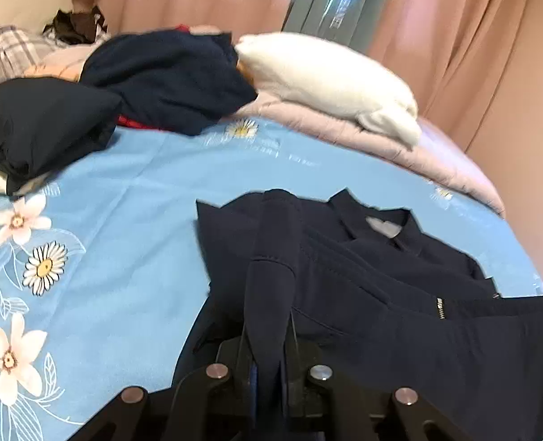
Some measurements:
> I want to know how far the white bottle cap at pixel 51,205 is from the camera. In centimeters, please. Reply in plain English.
I can't answer that: there isn't a white bottle cap in the photo.
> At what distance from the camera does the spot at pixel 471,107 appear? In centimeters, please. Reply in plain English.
124.6 cm or so.
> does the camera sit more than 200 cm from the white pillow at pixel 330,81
No
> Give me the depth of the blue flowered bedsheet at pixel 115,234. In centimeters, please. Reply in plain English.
29.5 cm from the camera.
